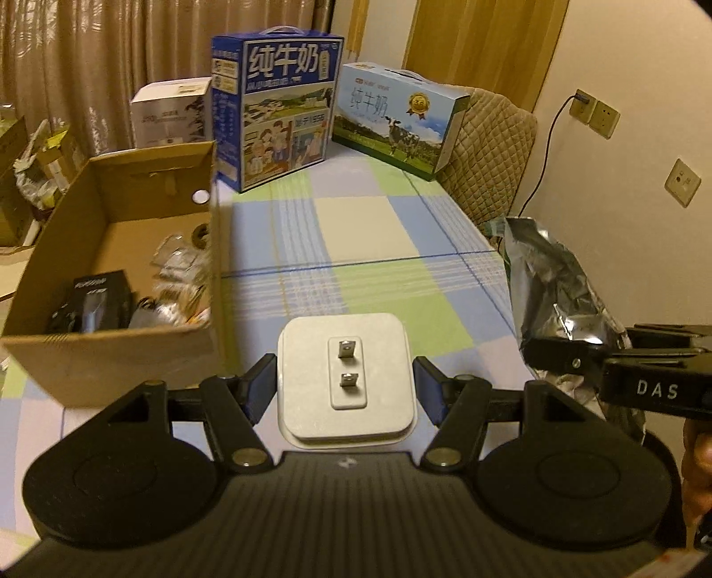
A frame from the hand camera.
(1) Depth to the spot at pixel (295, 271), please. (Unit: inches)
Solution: 18.0
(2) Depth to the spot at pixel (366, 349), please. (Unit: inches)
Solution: 5.4
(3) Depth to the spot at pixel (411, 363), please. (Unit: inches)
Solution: 5.3
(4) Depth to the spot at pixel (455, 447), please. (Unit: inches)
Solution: 2.5
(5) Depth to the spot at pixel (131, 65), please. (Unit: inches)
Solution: 40.2
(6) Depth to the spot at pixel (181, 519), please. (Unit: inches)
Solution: 1.5
